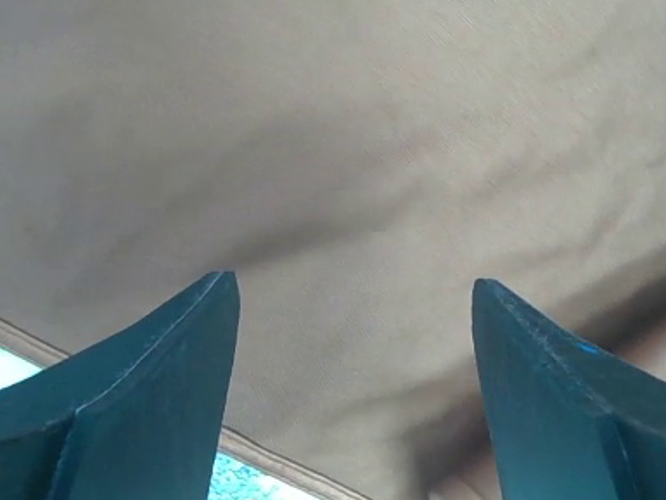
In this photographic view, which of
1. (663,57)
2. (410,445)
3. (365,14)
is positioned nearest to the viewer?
(365,14)

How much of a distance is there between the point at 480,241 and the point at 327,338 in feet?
0.18

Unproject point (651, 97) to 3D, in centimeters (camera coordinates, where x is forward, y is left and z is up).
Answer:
(20.6, -10.0, 4.8)

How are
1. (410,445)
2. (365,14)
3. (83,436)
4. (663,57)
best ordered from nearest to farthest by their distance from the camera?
(83,436) → (365,14) → (663,57) → (410,445)

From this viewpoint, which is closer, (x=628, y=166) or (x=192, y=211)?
(x=192, y=211)

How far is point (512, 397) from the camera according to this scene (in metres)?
0.11

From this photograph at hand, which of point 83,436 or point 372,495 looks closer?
point 83,436

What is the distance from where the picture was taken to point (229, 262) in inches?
7.75

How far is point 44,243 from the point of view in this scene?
0.18m

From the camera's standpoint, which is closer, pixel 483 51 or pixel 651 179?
pixel 483 51

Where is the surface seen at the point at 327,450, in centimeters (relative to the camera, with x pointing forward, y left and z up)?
(22.5, 0.1, -6.5)

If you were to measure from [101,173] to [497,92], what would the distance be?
0.373 ft

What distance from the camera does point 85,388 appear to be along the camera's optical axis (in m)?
0.09

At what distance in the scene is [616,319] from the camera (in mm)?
232

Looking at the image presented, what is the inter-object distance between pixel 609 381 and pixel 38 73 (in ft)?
0.49

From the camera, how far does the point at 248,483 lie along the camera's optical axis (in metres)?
0.22

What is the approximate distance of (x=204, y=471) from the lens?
0.414 ft

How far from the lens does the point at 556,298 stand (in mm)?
224

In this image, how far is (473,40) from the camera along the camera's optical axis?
0.621 ft

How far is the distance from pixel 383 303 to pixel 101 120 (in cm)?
9.7

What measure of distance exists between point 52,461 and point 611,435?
2.17 inches

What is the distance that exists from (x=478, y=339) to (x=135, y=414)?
0.08m

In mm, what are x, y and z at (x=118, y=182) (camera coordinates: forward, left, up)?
(183, 57, 18)
